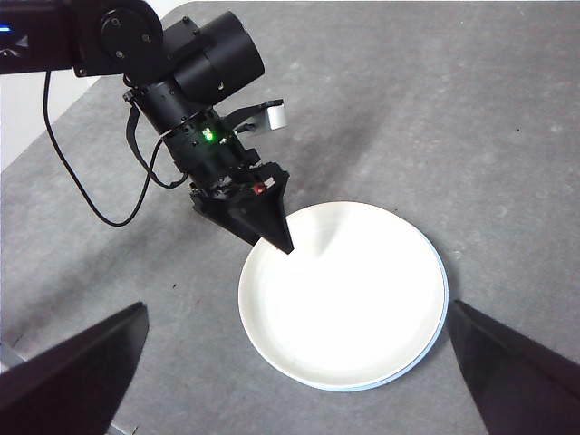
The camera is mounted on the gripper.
<question>30cm forward along the gripper axis — would that still leave it short of the white plate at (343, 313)? Write 1 for yes and 0 for no.</question>
<answer>0</answer>
<question>Need to know: does aligning with the white plate require a leftward move of the jaws? Write 1 for yes and 0 for no.</question>
<answer>0</answer>
